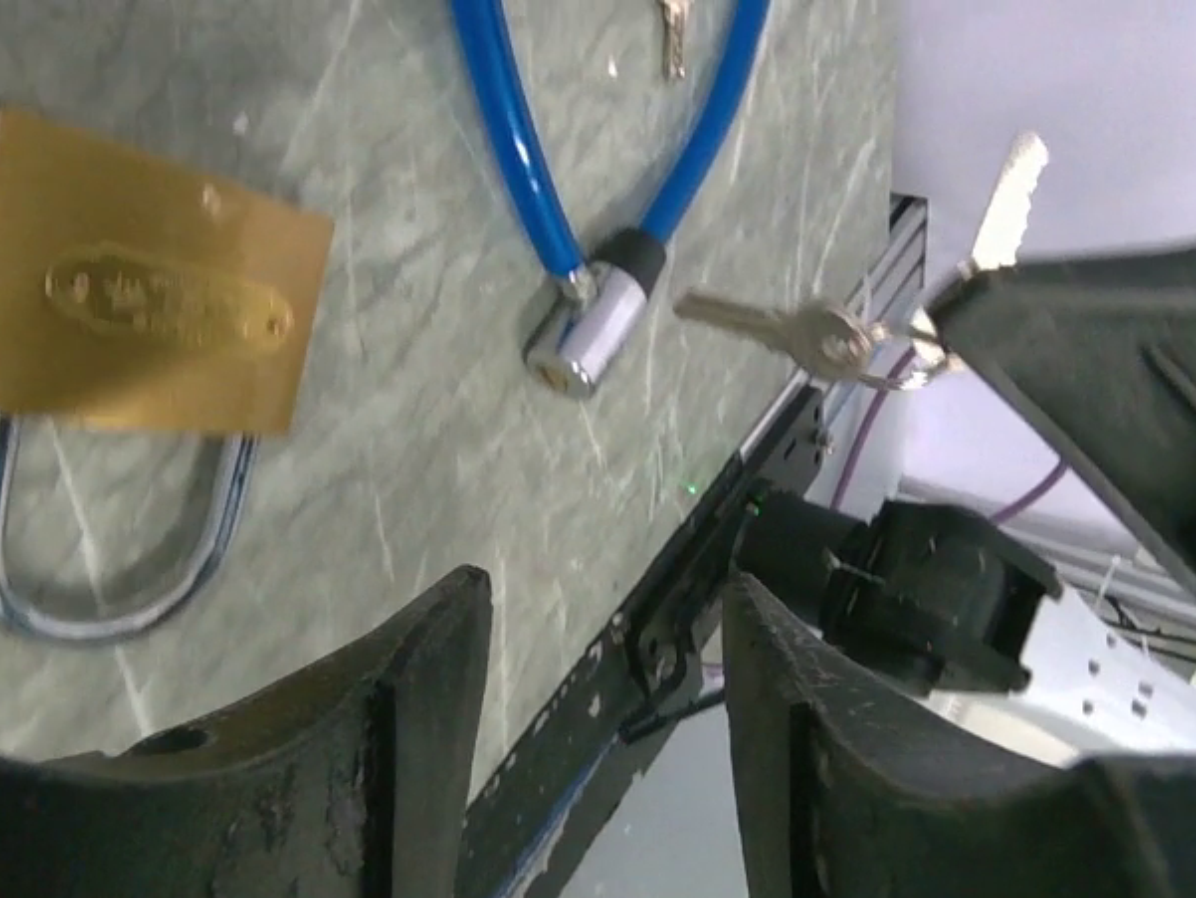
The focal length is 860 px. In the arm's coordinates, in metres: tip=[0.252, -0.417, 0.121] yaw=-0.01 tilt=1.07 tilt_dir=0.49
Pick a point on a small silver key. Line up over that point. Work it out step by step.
Small silver key: at (675, 50)
Where the gripper would land: (238, 449)
Error right in the image ≈ 0.185 m
Error up in the image ≈ 0.085 m
Image right, in the arm's axes = (cos(yaw), sin(yaw)) = (cos(-0.01), sin(-0.01)) = (1.000, -0.010)
Image up, in the arm's axes = (-sin(yaw), cos(yaw)) = (0.010, 1.000)
Move = error right × image right + error up × image up = 0.185 × (1.000, -0.010) + 0.085 × (0.010, 1.000) = (0.186, 0.083) m
New position = tip + move = (0.252, -0.417) + (0.186, 0.083) = (0.438, -0.334) m
Distance to move = √(0.186² + 0.083²) = 0.204 m
Lined up before moving (within 0.02 m)? 0.204 ≥ 0.02, so no
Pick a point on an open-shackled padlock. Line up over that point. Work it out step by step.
Open-shackled padlock: at (136, 269)
Where the gripper would land: (238, 449)
Error right in the image ≈ -0.020 m
Error up in the image ≈ 0.047 m
Image right, in the arm's axes = (cos(yaw), sin(yaw)) = (cos(-0.01), sin(-0.01)) = (1.000, -0.010)
Image up, in the arm's axes = (-sin(yaw), cos(yaw)) = (0.010, 1.000)
Move = error right × image right + error up × image up = -0.020 × (1.000, -0.010) + 0.047 × (0.010, 1.000) = (-0.020, 0.047) m
New position = tip + move = (0.252, -0.417) + (-0.020, 0.047) = (0.232, -0.370) m
Distance to move = √((-0.020)² + 0.047²) = 0.051 m
Lined up before moving (within 0.02 m)? 0.051 ≥ 0.02, so no
